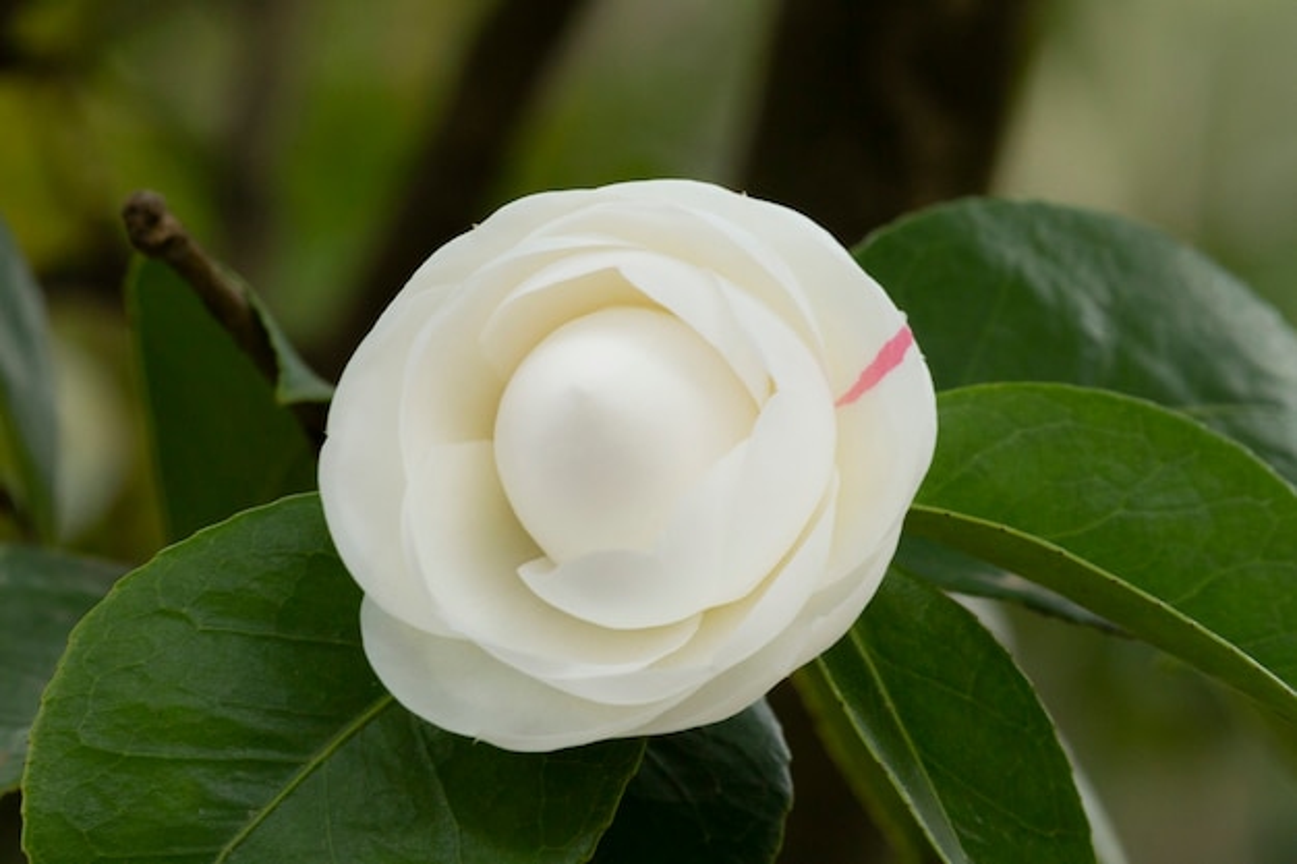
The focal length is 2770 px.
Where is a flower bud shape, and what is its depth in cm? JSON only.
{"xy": [622, 463], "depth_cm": 30.9}
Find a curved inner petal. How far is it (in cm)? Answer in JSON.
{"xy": [717, 506], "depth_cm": 30.7}
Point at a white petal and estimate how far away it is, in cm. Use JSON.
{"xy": [373, 465], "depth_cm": 32.6}
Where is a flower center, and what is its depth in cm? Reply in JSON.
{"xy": [614, 429], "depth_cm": 31.0}
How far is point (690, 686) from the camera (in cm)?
30.4
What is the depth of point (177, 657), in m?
0.340
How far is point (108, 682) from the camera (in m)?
0.338
